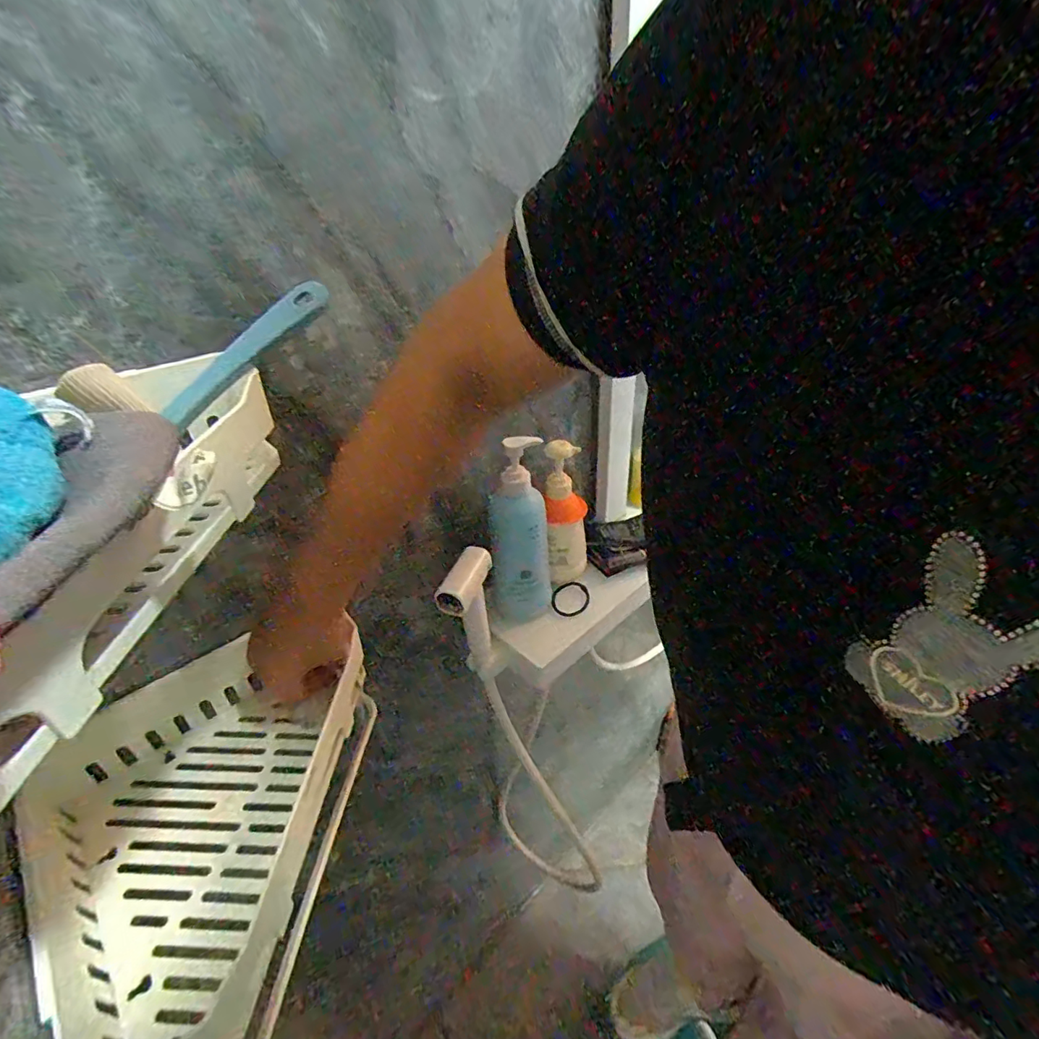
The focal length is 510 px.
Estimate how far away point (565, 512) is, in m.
0.61
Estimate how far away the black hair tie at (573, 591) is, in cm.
66.0
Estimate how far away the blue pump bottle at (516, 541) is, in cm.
57.7
